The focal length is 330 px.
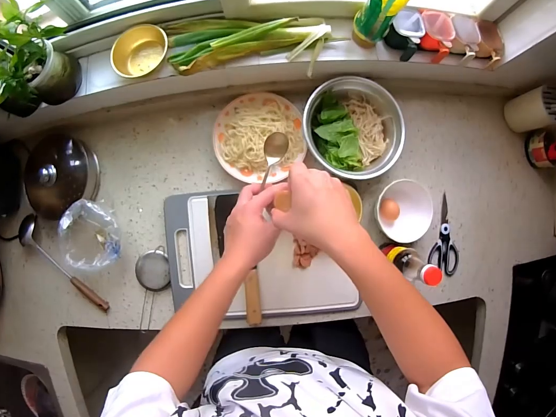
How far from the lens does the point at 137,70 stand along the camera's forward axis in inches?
22.51

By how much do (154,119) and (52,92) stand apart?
259 mm

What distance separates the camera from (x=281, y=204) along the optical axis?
0.47 metres

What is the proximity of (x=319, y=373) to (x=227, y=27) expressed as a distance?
0.62 m

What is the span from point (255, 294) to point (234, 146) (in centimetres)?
32.3

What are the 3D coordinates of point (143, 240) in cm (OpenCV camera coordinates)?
(-31.2, 7.4, 71.6)

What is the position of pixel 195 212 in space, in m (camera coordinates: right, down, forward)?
(-0.182, 0.010, 0.714)

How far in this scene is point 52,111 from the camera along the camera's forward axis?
642mm

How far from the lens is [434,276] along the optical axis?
1.612ft

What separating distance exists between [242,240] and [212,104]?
38.9 cm

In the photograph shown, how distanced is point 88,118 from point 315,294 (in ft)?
2.29

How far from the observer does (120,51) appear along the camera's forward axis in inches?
21.65

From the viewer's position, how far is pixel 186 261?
0.72 metres

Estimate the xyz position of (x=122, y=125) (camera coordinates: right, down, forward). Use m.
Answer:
(-0.379, -0.206, 0.721)

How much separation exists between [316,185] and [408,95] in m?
0.50

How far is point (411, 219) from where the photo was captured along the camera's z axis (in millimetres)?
689

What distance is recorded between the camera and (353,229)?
38.6 centimetres

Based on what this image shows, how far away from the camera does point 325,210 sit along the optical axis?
0.39 meters
